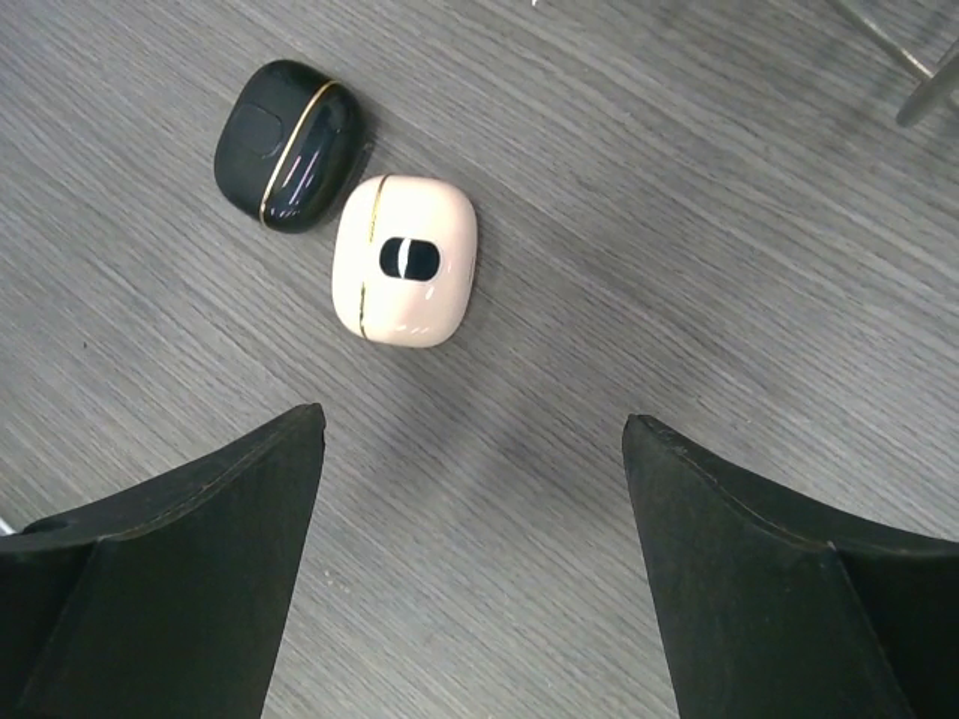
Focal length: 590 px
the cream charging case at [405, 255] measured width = 44 mm
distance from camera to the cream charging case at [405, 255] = 175 mm
